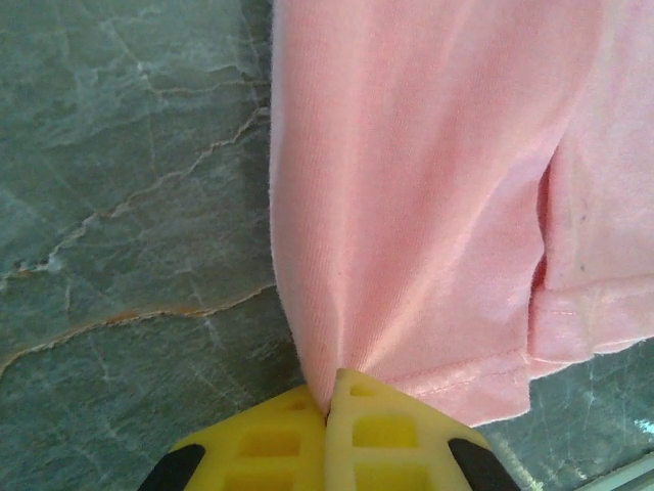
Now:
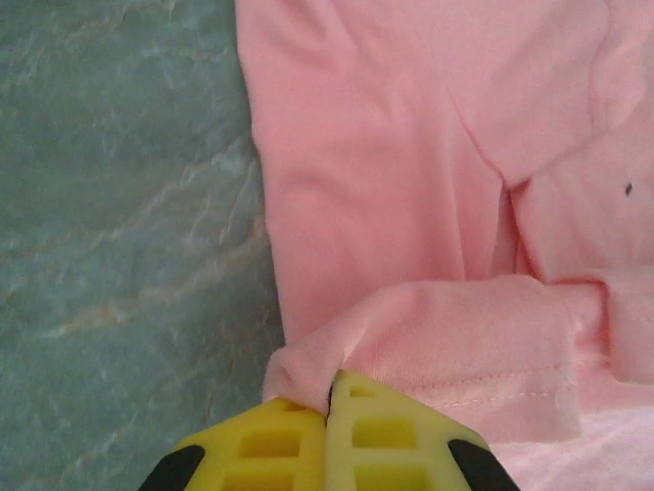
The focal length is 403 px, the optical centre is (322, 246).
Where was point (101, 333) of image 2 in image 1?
out of view
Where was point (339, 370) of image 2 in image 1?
moved
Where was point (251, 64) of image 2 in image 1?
out of view
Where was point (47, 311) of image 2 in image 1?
out of view
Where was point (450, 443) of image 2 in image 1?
on the gripper
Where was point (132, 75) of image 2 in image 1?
out of view
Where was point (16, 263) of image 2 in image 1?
out of view
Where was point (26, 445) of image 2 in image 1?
out of view
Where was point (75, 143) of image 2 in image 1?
out of view
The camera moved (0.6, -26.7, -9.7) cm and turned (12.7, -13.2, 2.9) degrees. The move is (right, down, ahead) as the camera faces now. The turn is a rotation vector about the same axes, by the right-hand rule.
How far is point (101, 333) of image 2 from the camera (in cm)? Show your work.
Same point in image 1: out of view, so can't triangulate
Depth by eye: about 16.2 cm
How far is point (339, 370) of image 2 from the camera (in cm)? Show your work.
Same point in image 1: it moved, so can't triangulate
Depth by eye: about 9.1 cm
